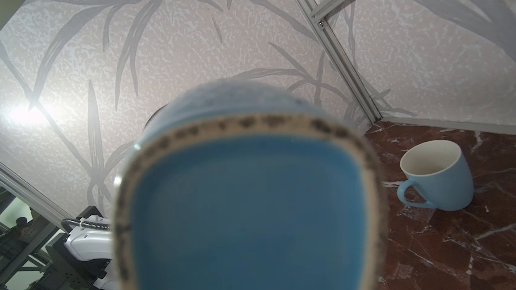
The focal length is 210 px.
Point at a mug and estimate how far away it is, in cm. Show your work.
Position in the image: (452, 183)
Edges: (434, 208), (440, 140)
Apparent size = √((440 − 434)² + (208 − 140)²) = 68 px
Actual size ≈ 11.9 cm
Depth = focal length × actual size / apparent size = 210 × 11.9 / 68 = 36.8 cm
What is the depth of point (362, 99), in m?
0.724
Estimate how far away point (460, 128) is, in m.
0.483
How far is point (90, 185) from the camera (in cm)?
70.0
